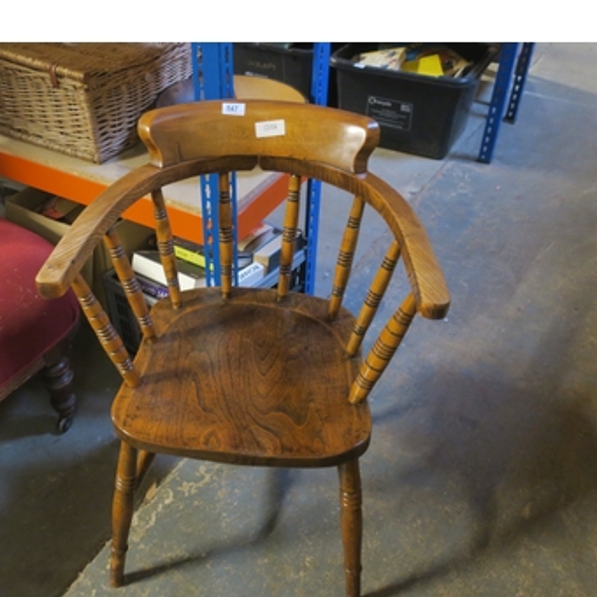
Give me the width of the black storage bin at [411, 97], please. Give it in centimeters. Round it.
49 cm.
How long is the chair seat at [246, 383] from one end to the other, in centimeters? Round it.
45 cm.
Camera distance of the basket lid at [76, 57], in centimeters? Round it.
182 cm.
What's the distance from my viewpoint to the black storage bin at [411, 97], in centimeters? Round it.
297 cm.
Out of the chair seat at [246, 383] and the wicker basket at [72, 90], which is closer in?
The chair seat.
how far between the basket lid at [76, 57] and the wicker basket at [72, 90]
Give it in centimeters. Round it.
8 cm.
